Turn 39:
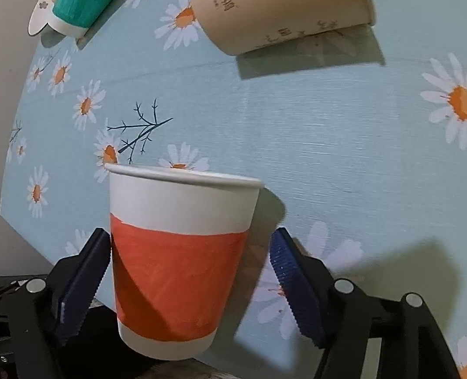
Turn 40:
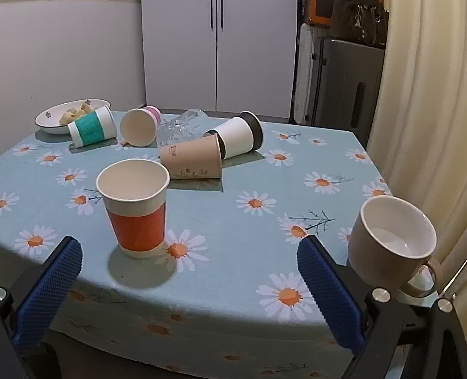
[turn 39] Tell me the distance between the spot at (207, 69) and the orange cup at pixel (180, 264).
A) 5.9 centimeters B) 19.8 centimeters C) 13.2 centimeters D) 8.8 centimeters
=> C
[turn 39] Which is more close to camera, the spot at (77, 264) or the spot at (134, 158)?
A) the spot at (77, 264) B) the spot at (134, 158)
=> A
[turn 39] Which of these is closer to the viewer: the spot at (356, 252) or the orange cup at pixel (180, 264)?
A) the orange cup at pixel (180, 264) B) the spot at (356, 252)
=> A
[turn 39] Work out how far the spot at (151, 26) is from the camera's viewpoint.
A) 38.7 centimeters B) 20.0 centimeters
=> B
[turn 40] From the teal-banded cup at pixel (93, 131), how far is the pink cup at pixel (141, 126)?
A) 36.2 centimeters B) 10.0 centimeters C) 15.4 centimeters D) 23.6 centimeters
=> B
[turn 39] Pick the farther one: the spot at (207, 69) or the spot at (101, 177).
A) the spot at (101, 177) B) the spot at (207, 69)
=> A
